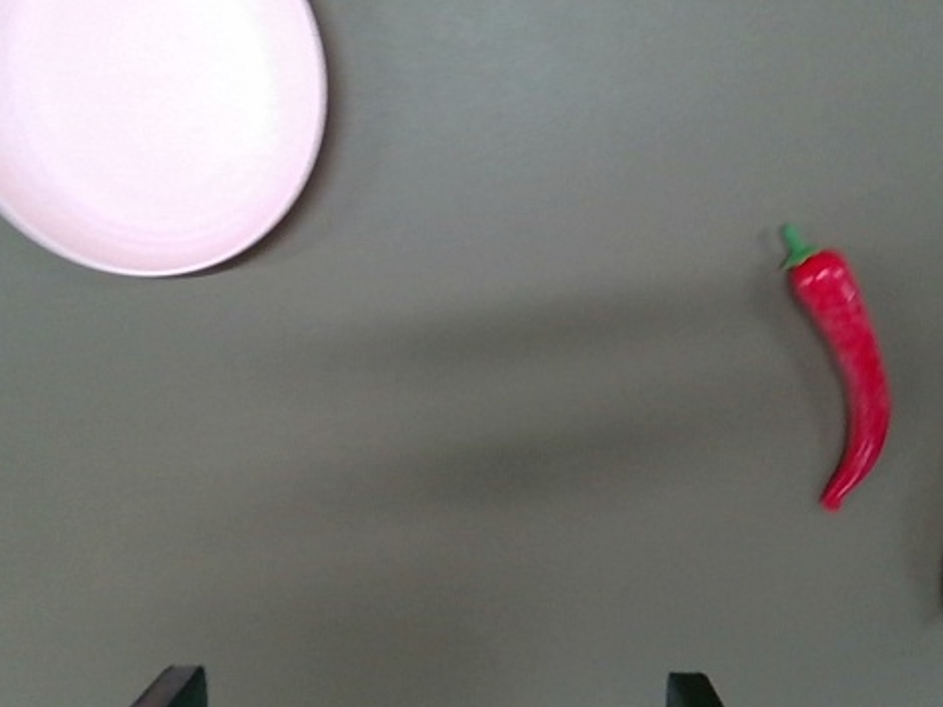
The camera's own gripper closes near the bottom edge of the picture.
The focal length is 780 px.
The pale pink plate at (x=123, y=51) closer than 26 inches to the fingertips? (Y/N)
Y.
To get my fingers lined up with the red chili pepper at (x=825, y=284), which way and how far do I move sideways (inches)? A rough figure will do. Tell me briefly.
Approximately 8 inches to the right.
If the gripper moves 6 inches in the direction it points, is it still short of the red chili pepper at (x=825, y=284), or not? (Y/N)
Y.
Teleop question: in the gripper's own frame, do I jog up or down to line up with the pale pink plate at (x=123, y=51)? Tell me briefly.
Move up.
